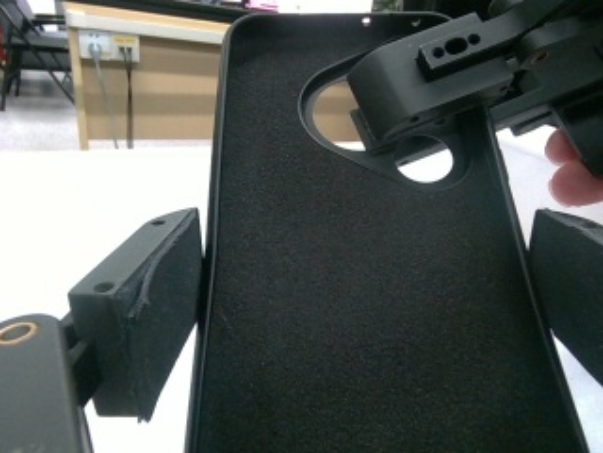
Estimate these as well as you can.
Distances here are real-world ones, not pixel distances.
how far between the point at <80, 67> and the point at <179, 123> -> 1.2 feet
I want to know how far the point at <347, 155> is from the camera. -> 0.4 feet
With the point at <368, 110> as zero, what's the depth of the point at <174, 50>? -> 4.2 feet
Estimate the extra distance from the camera to the point at <91, 129> compared with the point at <590, 350>. -> 4.5 feet
Tell me: the point at <179, 123> or the point at <80, 67>, which is nearer the camera? -> the point at <80, 67>
From the point at <347, 155>, how far is the point at <590, 350>? -> 0.2 feet
